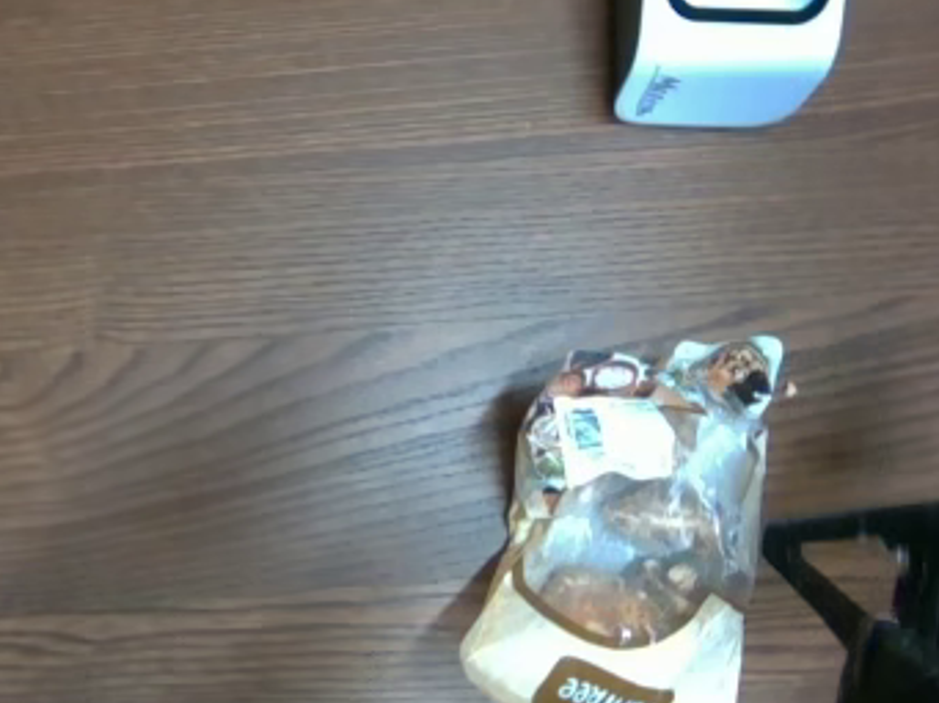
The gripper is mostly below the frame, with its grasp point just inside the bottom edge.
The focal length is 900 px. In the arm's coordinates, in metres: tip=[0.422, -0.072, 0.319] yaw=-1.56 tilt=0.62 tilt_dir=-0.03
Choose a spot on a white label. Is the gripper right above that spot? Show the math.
White label: pixel (615, 434)
Where the gripper would land: (329, 546)
Offset right in the image ≈ 0.108 m
Offset up in the image ≈ 0.046 m
Image right, in the arm's axes = (cos(yaw), sin(yaw)) = (cos(-1.56), sin(-1.56)) = (0.011, -1.000)
Image up, in the arm's axes = (-sin(yaw), cos(yaw)) = (1.000, 0.011)
Move = offset right * image right + offset up * image up = 0.108 * (0.011, -1.000) + 0.046 * (1.000, 0.011) = (0.047, -0.107) m
Goal = tip + move = (0.422, -0.072) + (0.047, -0.107) = (0.469, -0.179) m
Length of the move = sqrt(0.047^2 + (-0.107)^2) = 0.117 m
Lined up (within 0.02 m)? 0.117 >= 0.02, so no
